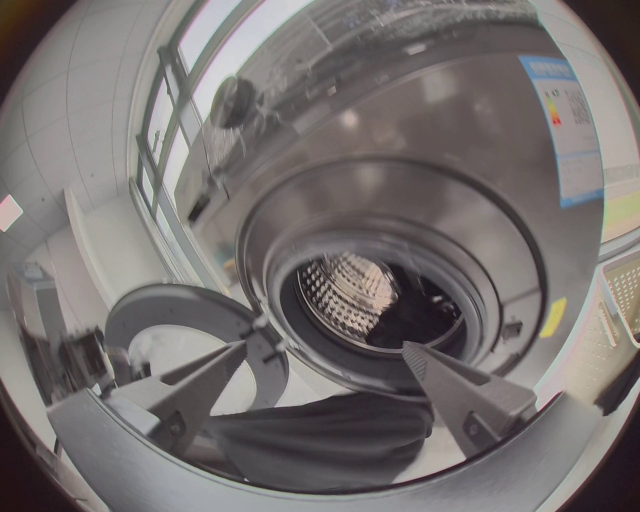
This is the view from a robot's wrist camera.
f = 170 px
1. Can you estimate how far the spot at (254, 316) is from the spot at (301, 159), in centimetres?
29.7
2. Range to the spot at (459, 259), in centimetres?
12.6
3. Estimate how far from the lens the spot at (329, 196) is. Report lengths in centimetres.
15.3
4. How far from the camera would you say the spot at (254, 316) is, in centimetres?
32.2
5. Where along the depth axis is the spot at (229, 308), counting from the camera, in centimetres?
29.0
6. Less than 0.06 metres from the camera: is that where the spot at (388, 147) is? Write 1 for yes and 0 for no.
0
